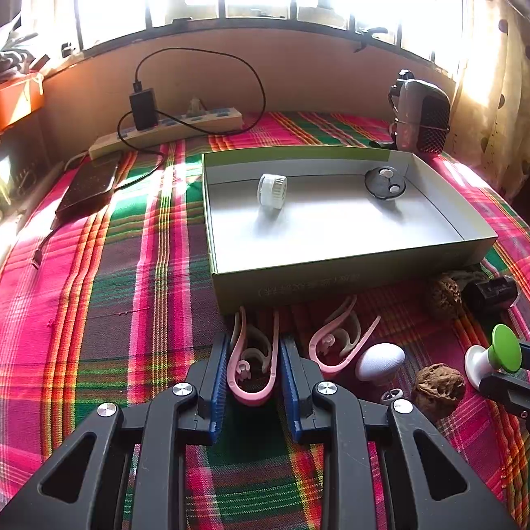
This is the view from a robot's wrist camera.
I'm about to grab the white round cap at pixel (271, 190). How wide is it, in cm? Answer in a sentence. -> The physical width of the white round cap at pixel (271, 190) comes out to 2.2 centimetres.
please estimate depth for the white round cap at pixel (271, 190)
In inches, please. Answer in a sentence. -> Measured from the camera, the white round cap at pixel (271, 190) is 7.1 inches away.
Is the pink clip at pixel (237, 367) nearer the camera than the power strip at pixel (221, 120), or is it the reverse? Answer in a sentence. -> For the pink clip at pixel (237, 367) versus the power strip at pixel (221, 120), closer to the camera is the pink clip.
